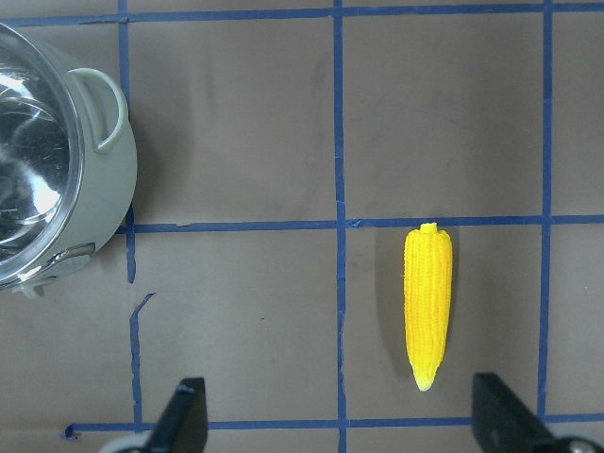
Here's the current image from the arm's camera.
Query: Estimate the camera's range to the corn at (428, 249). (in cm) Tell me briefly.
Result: From the viewpoint of this photo, the corn at (428, 249) is 46.1 centimeters away.
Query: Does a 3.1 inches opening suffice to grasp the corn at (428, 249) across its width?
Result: Yep.
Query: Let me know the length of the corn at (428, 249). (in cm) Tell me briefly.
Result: Physically, the corn at (428, 249) is about 18.5 centimeters in length.
